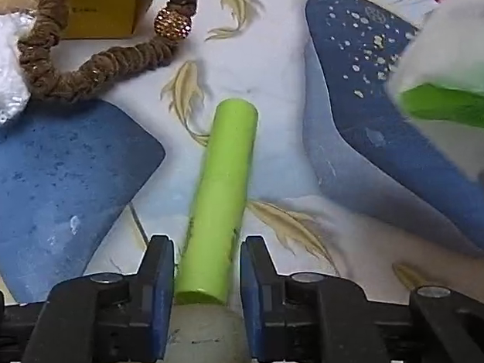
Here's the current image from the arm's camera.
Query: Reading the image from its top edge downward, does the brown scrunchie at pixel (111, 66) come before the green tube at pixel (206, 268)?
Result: yes
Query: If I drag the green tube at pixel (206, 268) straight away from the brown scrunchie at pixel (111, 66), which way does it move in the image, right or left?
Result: right
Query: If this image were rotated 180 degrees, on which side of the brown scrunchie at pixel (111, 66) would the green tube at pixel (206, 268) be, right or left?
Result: left
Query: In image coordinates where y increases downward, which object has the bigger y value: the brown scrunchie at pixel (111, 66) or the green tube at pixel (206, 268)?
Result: the green tube
